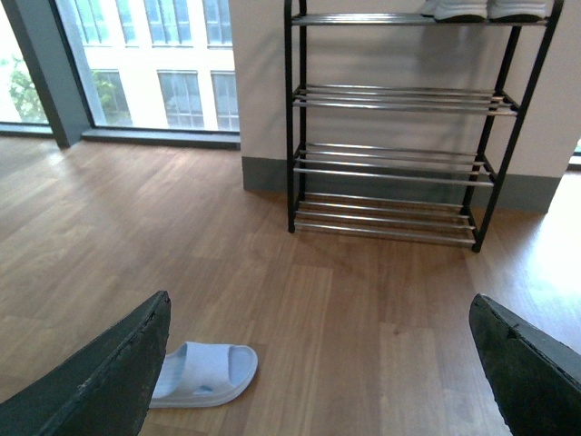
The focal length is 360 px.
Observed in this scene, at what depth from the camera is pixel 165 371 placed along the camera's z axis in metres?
0.616

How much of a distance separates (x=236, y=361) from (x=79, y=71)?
1541 millimetres

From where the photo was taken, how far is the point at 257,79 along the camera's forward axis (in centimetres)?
105.8

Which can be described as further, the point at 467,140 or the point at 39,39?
the point at 39,39

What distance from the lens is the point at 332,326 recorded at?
2.385 feet

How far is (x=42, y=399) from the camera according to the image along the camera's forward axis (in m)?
0.060

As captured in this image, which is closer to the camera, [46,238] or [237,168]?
[46,238]

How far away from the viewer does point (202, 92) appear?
5.151 ft

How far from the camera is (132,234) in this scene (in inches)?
39.47

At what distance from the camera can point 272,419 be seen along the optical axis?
0.576 m

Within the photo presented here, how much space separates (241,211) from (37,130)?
1.225m

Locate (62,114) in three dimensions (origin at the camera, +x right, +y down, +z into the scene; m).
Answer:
(-0.970, -0.457, 1.521)

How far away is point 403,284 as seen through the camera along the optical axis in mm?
826

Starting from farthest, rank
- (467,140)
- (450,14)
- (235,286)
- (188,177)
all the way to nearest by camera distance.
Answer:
(188,177) > (467,140) > (235,286) > (450,14)

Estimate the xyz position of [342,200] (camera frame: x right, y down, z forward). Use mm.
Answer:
(170, -72, 1185)

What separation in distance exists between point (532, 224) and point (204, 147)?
4.029 feet

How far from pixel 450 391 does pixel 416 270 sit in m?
0.314
